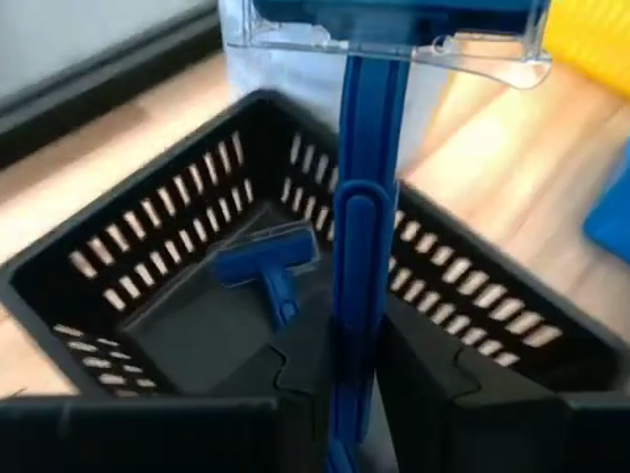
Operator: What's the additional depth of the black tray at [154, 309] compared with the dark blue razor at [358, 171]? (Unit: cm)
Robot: 10.2cm, approximately.
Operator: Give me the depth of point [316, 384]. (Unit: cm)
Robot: Roughly 6.5cm from the viewpoint.
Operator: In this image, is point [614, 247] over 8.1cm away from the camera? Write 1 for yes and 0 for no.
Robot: 1
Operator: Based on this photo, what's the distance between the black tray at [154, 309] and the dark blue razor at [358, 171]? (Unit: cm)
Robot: I'd say 12.9cm.
